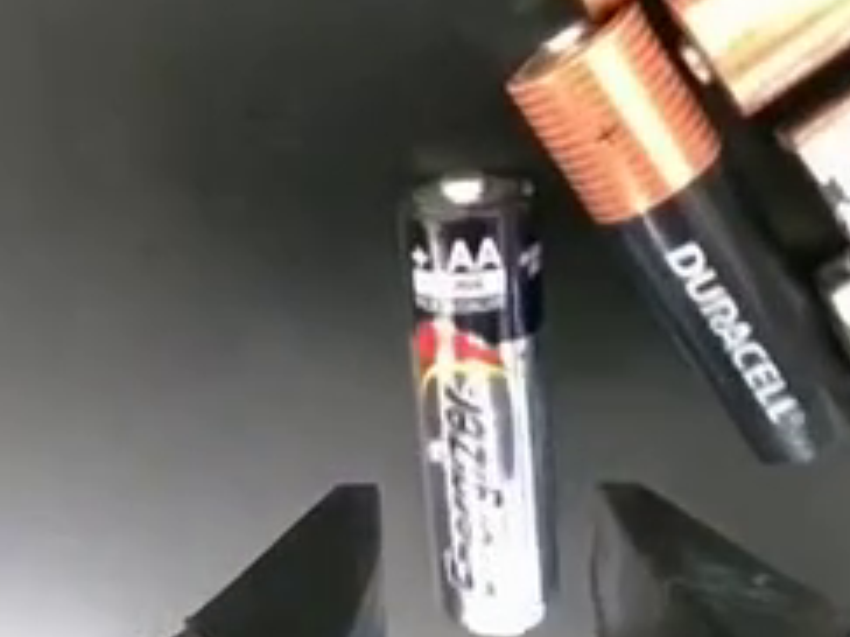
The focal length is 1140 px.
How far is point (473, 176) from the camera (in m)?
0.12
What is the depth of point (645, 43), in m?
0.10
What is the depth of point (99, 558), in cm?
14.7
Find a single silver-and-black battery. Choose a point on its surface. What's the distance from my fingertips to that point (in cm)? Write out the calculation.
Where the fingertips would meet: at (470, 536), depth ≈ 10.9 cm
Single silver-and-black battery: at (470, 421), depth ≈ 12.0 cm
Forward = object depth - fingertip depth = 12.0 - 10.9 = 1.1 cm
Right of the fingertips ≈ 0.1 cm
Down from the fingertips ≈ -1.0 cm
Distance = sqrt(forward^2 + right^2 + down^2) = sqrt(1.1^2 + 0.1^2 + (-1.0)^2) = 1.5 cm
